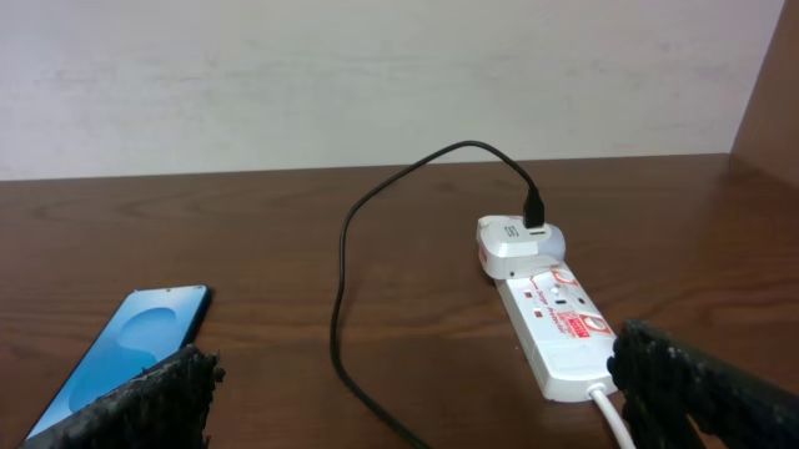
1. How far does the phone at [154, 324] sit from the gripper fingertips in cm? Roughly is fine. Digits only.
31
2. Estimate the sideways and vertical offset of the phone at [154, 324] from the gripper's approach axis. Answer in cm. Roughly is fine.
left by 20 / down by 14
